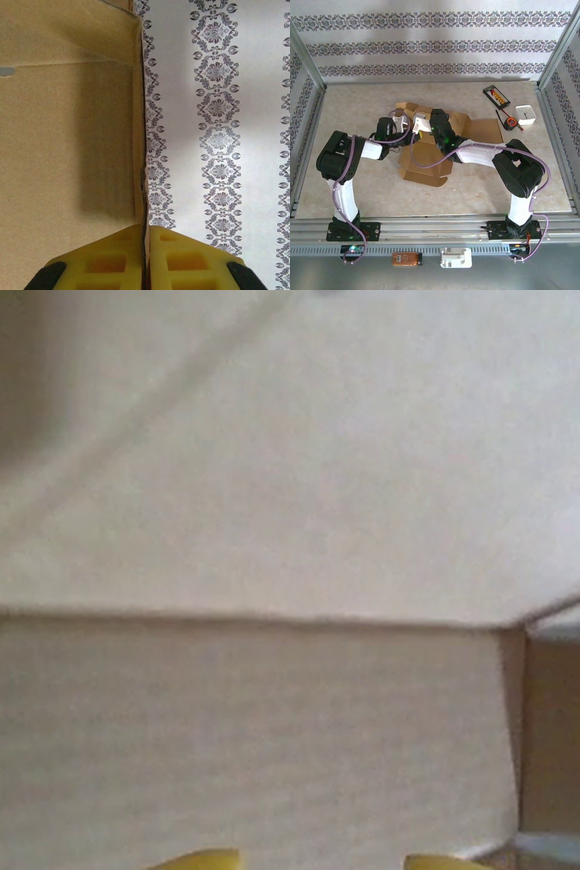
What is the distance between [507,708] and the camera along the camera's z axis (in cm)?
22.8

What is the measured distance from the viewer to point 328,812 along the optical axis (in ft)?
0.550

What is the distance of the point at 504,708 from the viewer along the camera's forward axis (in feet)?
0.745

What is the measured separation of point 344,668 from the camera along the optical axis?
7.05 inches

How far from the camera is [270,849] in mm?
155

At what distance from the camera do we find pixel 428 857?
0.296 ft

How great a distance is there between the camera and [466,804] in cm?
20.5

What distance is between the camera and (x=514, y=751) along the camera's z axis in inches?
8.91

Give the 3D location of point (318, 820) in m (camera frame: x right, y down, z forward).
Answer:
(0.005, 0.042, 0.166)

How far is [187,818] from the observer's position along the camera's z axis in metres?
0.141
